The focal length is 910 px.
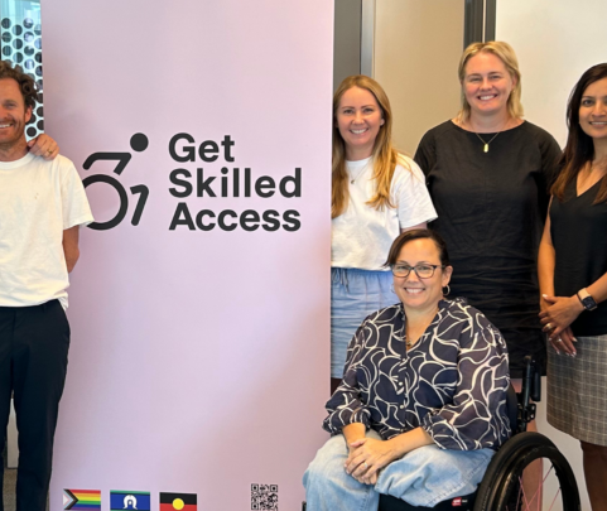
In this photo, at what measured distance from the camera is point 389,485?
2.49m

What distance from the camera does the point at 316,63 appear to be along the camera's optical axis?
2.99m

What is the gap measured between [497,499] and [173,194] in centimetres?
138

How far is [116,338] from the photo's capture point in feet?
10.1

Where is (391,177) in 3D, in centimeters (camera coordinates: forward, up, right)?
(297, 25, 27)

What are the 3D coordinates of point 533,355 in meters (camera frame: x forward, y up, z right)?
(2.96, -0.31, 0.70)

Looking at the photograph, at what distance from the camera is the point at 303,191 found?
3034 millimetres

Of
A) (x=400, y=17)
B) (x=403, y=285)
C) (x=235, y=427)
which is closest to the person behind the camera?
(x=403, y=285)

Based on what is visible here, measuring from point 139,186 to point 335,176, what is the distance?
654 millimetres

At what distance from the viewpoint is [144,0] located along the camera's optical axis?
2.98 metres

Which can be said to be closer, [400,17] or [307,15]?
[307,15]

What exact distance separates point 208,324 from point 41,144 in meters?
0.82

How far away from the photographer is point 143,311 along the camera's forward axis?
3.06 m

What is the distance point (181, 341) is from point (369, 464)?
2.85ft

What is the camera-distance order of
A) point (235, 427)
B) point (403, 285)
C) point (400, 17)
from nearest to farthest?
point (403, 285) → point (235, 427) → point (400, 17)

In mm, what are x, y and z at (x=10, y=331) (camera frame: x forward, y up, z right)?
(2744, -237, -911)

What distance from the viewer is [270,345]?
3.08 meters

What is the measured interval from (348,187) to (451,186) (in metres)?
0.32

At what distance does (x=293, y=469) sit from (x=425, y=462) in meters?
0.78

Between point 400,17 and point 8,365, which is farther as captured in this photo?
point 400,17

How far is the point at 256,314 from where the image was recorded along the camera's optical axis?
121 inches

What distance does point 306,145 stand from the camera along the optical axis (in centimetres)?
303

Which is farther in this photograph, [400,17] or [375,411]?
[400,17]
